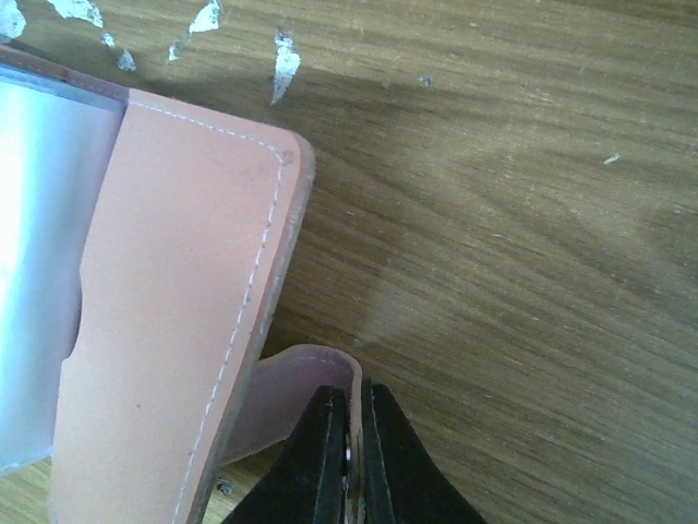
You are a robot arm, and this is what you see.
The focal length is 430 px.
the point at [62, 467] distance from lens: 101mm
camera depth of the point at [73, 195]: 95mm
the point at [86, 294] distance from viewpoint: 98mm
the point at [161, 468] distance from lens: 84mm
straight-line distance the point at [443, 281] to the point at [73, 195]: 84mm
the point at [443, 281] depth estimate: 91mm
